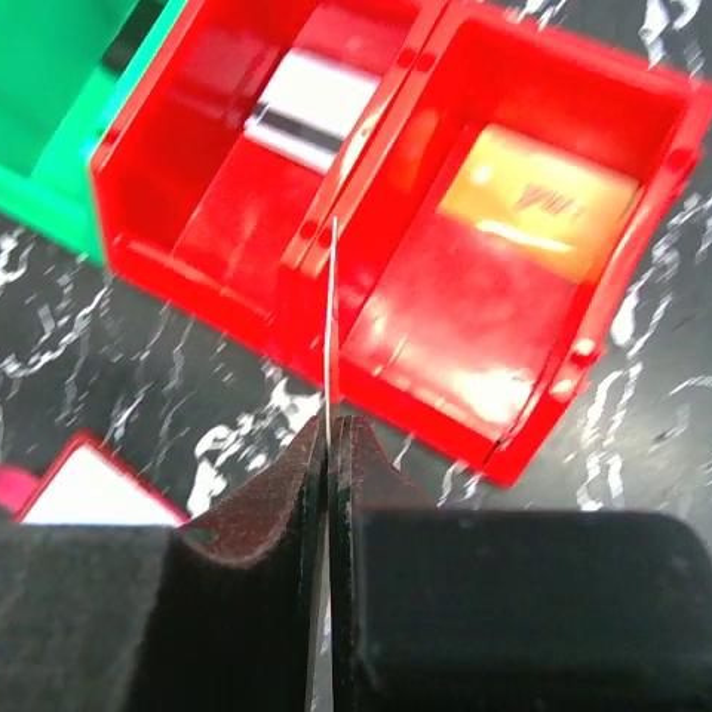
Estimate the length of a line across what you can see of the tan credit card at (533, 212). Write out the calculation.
Physical size ≈ 5.4 cm
Opposite edges: (516, 245), (564, 153)
Size in pixels = sqrt((564 - 516)^2 + (245 - 153)^2) = 104 px
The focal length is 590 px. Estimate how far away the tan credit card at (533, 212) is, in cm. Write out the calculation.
Distance = focal length * physical size / size in pixels = 590 * 5.4 / 104 = 30.6 cm
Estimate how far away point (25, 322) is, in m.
0.359
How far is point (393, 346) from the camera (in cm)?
30.8
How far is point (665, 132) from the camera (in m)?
0.251
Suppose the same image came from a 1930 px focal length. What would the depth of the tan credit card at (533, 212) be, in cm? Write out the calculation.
Distance = focal length * physical size / size in pixels = 1930 * 5.4 / 104 = 100.2 cm
